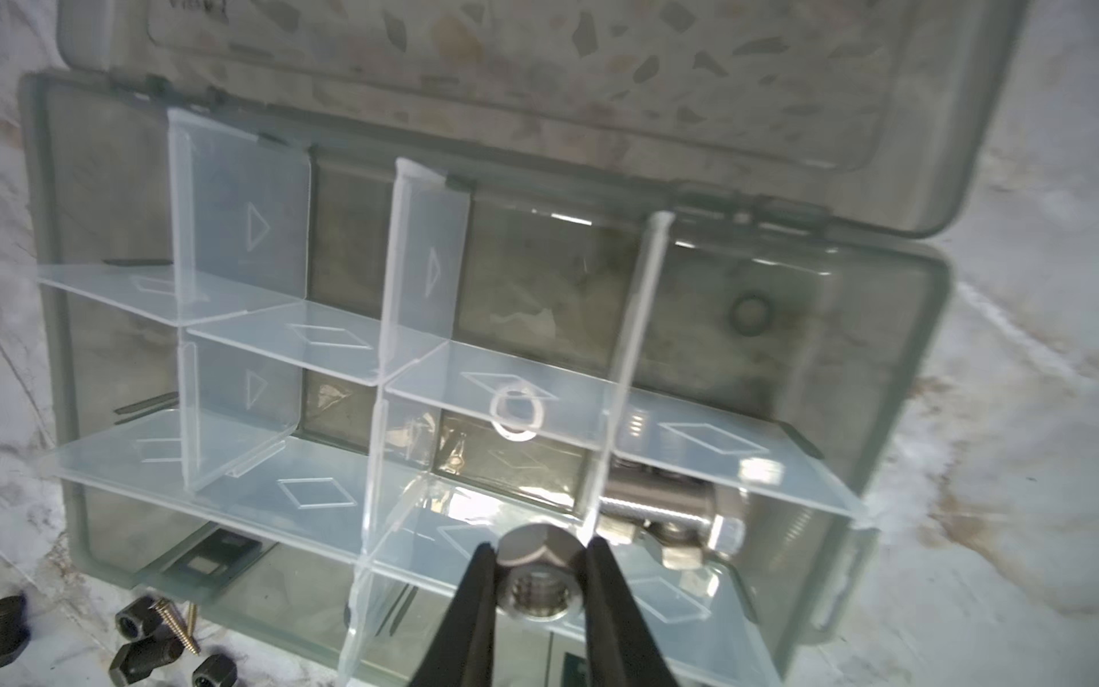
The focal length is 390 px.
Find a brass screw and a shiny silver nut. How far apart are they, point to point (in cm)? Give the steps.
Brass screw: pixel (169, 621), depth ≈ 24.8 cm
Shiny silver nut: pixel (540, 554), depth ≈ 8.7 cm
Difference in the image plane ≈ 27.1 cm
Depth difference = 24.8 − 8.7 = 16.1 cm
Distance = √(difference in the image plane² + depth difference²) = √(27.1² + 16.1²) = 31.5 cm
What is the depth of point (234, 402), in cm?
15.5
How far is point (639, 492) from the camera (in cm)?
14.0
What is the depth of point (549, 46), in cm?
14.5
